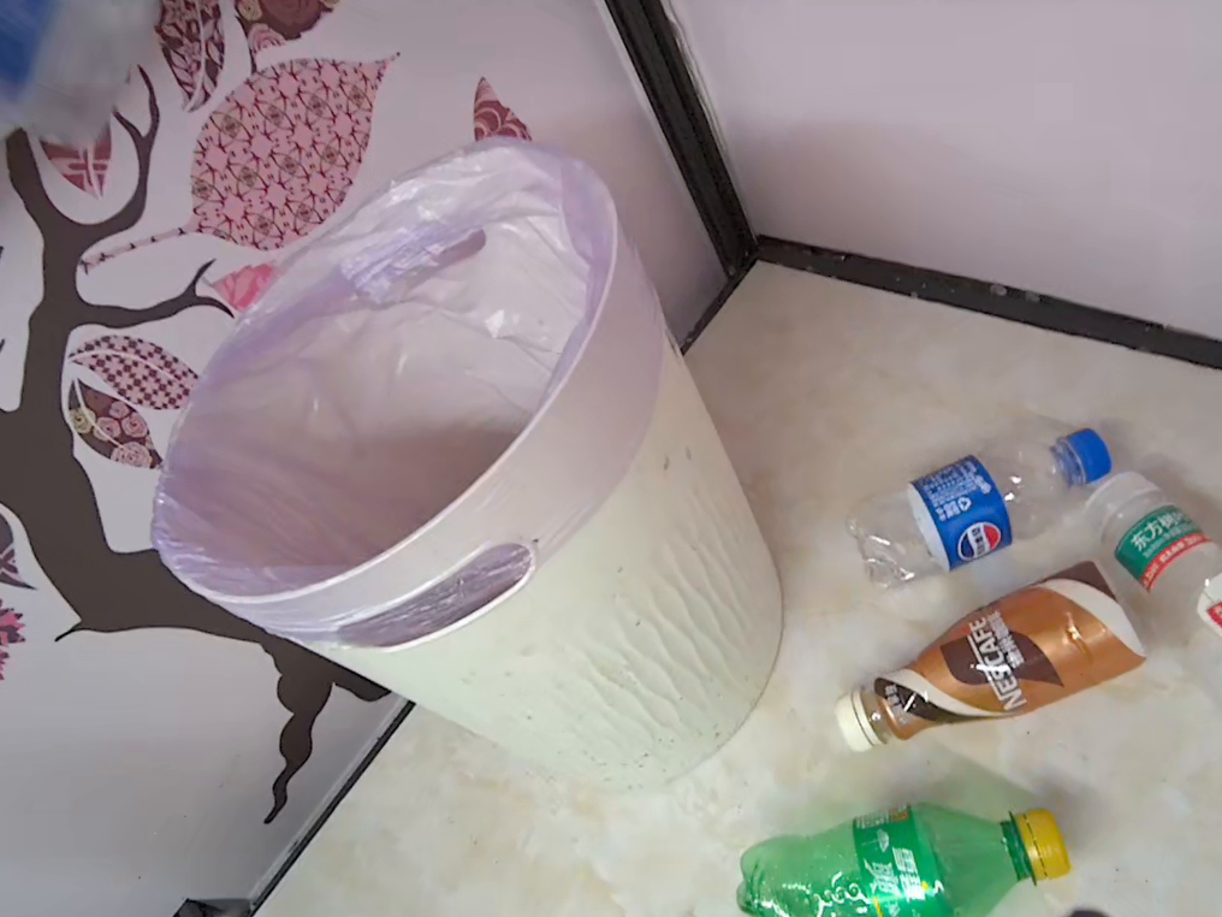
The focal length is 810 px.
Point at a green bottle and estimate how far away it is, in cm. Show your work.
Location: (893, 883)
Opposite edges: (751, 915), (1062, 841)
Span in the image = sqrt((1062 - 751)**2 + (915 - 841)**2) = 320 px
True span ~ 15.6 cm
Depth = focal length * true span / span in the image = 810 * 15.6 / 320 = 39.5 cm
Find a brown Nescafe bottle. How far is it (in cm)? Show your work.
Location: (1044, 643)
Opposite edges: (840, 730), (1124, 609)
Span in the image = sqrt((1124 - 840)**2 + (730 - 609)**2) = 309 px
True span ~ 16.2 cm
Depth = focal length * true span / span in the image = 810 * 16.2 / 309 = 42.5 cm
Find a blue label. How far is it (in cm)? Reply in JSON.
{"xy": [965, 502], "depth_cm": 48.4}
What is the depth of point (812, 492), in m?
0.604
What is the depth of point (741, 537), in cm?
48.5
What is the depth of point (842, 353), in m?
0.664
